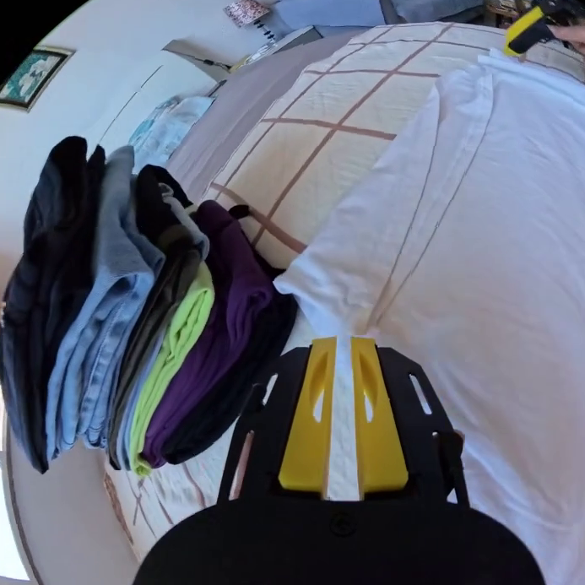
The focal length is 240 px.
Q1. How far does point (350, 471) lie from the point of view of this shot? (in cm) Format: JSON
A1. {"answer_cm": 12.9}

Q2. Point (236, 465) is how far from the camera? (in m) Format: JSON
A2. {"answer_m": 0.059}

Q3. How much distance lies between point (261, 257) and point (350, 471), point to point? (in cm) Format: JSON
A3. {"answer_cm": 22.0}

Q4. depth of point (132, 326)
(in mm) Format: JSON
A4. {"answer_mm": 151}

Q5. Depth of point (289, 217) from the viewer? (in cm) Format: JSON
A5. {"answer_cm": 26.3}

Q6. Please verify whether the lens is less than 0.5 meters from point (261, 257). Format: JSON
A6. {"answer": true}

